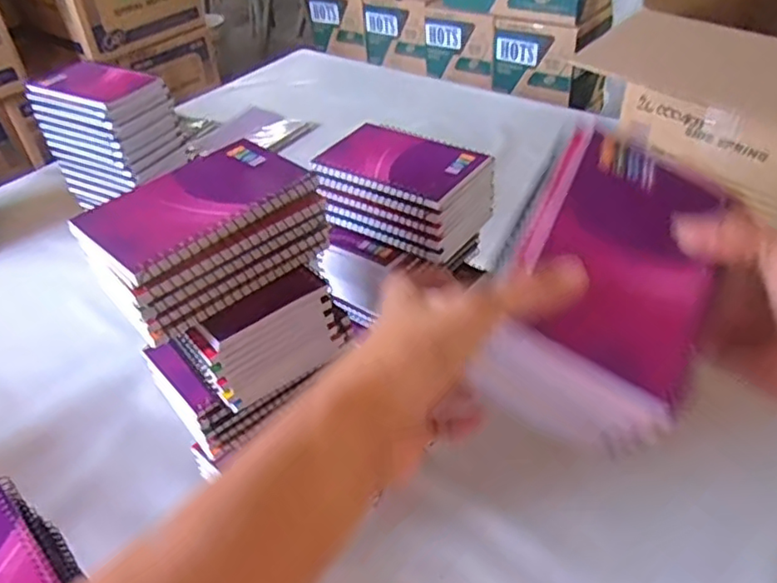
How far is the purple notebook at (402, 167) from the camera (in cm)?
51.0
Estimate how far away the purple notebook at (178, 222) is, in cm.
37.4
